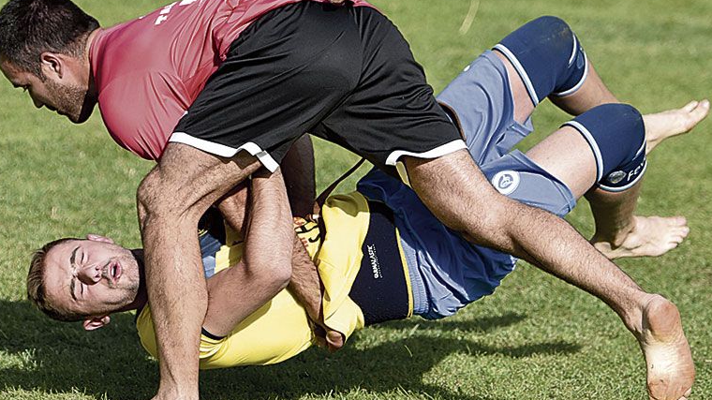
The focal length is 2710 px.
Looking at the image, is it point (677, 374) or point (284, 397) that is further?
point (284, 397)

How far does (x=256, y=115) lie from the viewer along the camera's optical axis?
855 cm

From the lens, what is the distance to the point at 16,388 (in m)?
9.59

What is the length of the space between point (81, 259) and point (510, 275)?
3231 millimetres

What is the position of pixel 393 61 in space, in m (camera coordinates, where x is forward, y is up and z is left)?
(8.96, 0.46, -0.12)

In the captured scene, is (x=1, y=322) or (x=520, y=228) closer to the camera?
(x=520, y=228)

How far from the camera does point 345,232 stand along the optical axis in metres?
9.35

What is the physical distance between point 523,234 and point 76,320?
197 cm

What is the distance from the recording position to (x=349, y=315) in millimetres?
9154

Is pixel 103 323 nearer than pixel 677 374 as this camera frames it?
No

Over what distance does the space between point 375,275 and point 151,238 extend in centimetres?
95

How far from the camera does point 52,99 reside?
9418mm

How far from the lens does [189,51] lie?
8.85 metres

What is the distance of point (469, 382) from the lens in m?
9.96

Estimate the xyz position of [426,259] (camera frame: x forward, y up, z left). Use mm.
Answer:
(9402, -205, -245)

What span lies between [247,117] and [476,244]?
965mm

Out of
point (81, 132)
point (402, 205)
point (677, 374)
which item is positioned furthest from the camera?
point (81, 132)

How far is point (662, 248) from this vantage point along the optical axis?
10770mm

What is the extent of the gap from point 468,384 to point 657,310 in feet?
6.20

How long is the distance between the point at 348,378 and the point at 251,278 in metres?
1.38

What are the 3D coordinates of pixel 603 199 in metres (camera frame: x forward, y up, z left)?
(10.10, 0.00, -0.92)

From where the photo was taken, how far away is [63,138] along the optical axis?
50.8 feet

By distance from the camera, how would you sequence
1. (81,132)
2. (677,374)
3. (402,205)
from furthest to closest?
(81,132), (402,205), (677,374)
